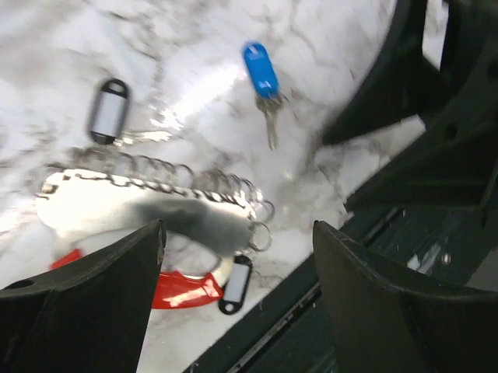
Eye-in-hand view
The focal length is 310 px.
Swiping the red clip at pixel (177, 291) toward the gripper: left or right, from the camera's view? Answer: right
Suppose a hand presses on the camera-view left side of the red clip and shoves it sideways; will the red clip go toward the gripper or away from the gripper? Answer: toward the gripper
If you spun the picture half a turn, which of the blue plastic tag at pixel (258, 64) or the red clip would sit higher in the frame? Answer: the red clip
